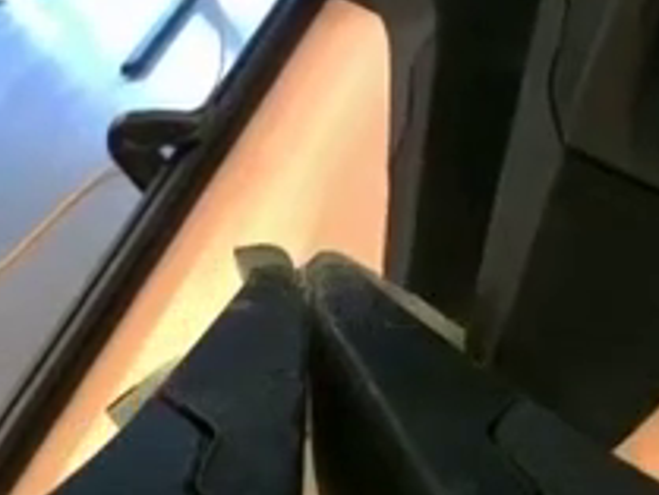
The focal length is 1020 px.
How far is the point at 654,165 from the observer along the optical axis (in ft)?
0.35

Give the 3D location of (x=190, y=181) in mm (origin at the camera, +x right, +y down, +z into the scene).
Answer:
(-82, -39, 587)

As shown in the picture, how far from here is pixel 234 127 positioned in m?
0.61

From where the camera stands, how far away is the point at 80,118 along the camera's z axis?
3.11 metres

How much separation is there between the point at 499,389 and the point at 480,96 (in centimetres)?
6.2

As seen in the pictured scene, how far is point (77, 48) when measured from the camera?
355.1cm

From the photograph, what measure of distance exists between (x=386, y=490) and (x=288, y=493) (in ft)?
0.05

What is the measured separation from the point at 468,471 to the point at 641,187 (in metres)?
0.05

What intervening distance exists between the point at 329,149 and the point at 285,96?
82 mm

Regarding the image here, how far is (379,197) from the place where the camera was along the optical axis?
494 millimetres

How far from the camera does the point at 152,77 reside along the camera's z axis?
9.985 ft

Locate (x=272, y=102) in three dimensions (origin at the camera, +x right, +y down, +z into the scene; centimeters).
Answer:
(-3.6, -8.8, 61.2)

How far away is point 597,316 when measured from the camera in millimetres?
114

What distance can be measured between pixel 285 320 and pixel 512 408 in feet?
0.07

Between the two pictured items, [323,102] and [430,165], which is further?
[323,102]

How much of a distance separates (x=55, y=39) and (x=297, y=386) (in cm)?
391.7

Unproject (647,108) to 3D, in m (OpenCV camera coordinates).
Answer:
(0.031, -0.014, 0.105)

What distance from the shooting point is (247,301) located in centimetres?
9.5

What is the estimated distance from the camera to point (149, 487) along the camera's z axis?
0.204 ft
